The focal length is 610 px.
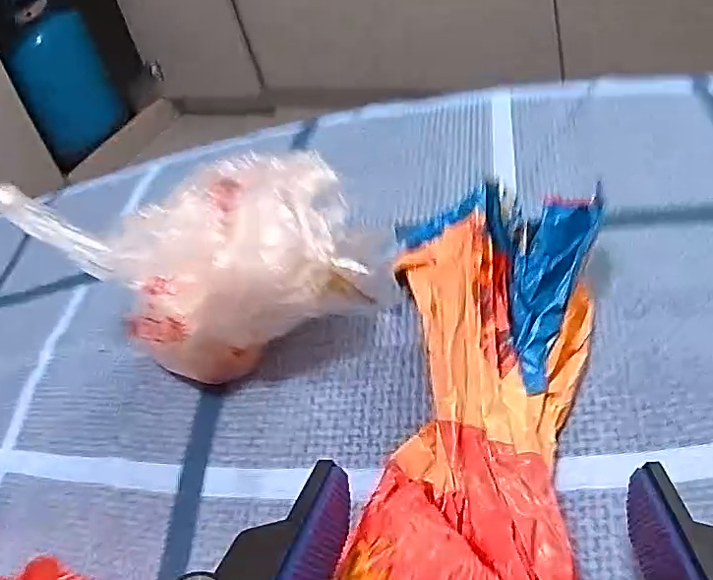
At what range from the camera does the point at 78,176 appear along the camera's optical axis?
5.413ft

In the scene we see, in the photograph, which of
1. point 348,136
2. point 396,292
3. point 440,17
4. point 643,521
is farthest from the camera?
point 440,17

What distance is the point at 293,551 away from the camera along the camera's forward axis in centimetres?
8.9

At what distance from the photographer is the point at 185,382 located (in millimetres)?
220

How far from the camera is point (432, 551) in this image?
114 mm

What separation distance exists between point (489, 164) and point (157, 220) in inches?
5.65

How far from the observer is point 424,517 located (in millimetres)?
121

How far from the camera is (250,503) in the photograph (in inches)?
7.00

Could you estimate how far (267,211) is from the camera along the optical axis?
0.602 feet

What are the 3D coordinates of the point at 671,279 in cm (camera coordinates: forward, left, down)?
(18.5, -10.5, -0.5)

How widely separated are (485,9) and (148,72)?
1.17m

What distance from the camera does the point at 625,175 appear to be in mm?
229

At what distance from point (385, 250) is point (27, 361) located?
18.8 centimetres

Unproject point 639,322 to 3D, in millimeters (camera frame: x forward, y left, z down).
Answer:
(177, -89, 10)

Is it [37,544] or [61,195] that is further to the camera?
[61,195]

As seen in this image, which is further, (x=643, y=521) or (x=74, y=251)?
(x=74, y=251)

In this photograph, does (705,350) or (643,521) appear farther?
(705,350)

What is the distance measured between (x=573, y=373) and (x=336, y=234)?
8.3 cm

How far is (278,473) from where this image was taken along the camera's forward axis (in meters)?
0.18

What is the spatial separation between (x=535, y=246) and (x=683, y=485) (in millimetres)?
79

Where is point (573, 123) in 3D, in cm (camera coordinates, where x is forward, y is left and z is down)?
(26.5, -9.9, -8.0)

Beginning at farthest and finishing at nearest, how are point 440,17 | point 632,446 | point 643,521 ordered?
point 440,17 → point 632,446 → point 643,521

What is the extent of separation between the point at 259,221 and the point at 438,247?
0.06 meters
